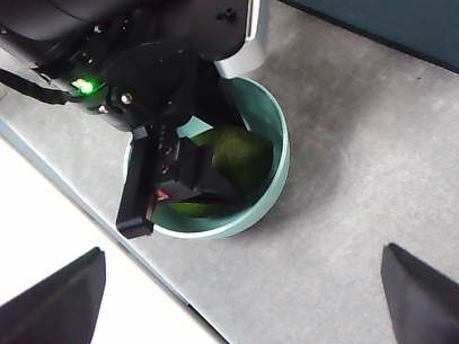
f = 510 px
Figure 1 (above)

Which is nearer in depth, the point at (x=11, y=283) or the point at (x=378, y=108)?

The point at (x=378, y=108)

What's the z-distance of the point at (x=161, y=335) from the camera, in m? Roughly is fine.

~0.37 metres

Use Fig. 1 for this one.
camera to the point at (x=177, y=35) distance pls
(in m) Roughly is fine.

~0.23 metres

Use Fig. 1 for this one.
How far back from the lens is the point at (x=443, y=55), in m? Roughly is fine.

~0.35 metres

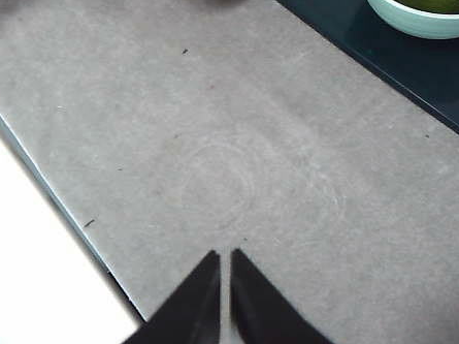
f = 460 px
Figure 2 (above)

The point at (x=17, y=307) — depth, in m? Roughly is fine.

~0.34 metres

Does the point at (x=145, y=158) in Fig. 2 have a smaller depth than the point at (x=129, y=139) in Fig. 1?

Yes

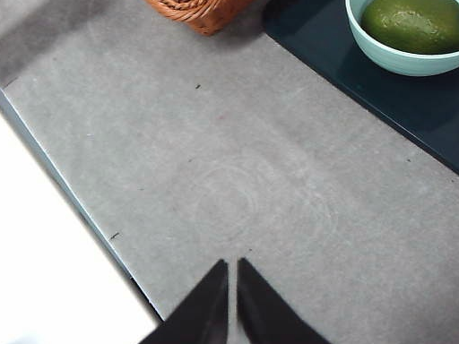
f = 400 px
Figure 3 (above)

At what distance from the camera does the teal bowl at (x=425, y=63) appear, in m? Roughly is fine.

~0.29 metres

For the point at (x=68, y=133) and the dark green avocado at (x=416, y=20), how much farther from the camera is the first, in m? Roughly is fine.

~0.09 metres

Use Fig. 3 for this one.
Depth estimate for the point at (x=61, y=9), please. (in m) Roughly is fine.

~0.47 metres

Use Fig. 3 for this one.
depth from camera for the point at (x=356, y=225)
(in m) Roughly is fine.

~0.31 metres

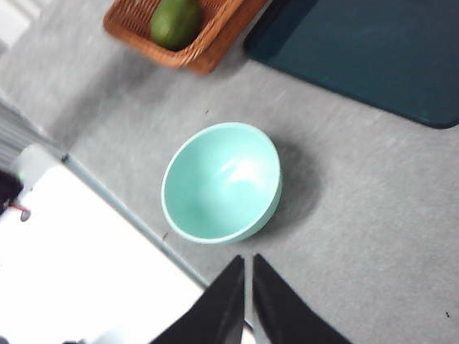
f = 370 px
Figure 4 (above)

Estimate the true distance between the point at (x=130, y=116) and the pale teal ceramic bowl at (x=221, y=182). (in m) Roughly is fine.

~0.19 metres

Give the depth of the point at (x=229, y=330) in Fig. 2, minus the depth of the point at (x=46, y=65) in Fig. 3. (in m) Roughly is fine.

-0.13 metres

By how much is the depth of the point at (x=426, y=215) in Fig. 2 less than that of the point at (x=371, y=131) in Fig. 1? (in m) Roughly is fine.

0.05 metres

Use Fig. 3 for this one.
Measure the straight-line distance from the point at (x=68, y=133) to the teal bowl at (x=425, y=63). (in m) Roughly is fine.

~0.32 metres

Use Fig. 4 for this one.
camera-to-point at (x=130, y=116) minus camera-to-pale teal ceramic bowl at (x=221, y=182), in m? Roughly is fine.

~0.11 metres

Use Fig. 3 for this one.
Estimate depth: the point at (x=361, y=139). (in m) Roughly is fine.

~0.33 metres

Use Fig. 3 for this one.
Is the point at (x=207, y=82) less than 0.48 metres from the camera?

Yes

